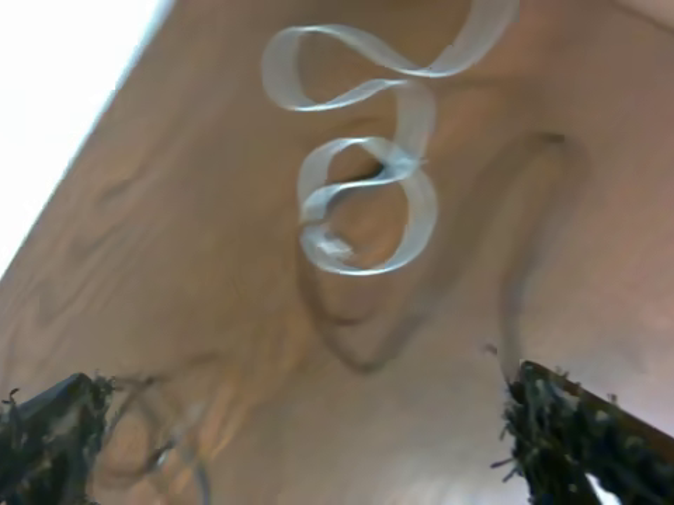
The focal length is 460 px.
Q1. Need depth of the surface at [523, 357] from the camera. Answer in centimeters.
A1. It's 35cm away.

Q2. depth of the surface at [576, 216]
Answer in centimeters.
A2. Maybe 35cm.

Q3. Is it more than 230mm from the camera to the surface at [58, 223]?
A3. yes

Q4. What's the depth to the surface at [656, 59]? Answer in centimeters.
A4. Its depth is about 33cm.

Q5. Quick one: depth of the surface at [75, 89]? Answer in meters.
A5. Estimated at 0.44m.

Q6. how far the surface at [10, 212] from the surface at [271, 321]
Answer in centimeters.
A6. Close to 33cm.

